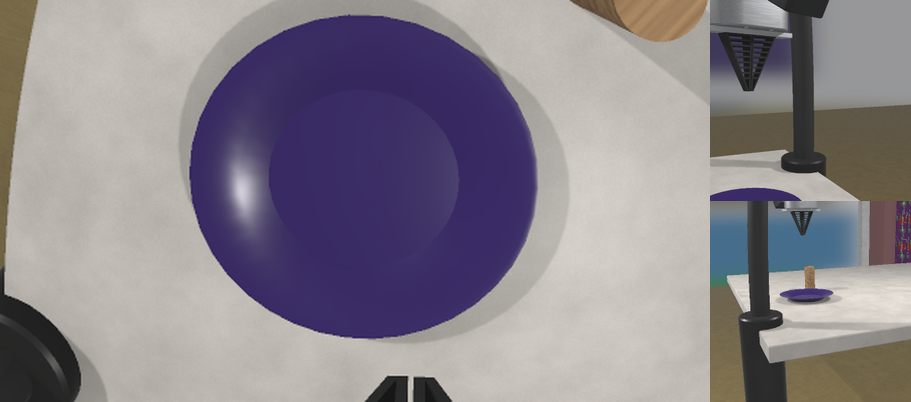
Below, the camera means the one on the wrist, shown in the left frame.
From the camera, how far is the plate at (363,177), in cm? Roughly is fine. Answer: 28 cm.
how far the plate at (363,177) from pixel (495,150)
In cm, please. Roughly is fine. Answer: 6 cm.
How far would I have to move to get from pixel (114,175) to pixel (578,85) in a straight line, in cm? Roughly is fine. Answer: 22 cm.
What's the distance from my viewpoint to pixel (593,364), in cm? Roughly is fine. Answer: 32 cm.
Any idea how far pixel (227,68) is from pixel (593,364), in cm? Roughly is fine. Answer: 24 cm.
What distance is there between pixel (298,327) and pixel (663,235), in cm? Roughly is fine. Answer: 19 cm.
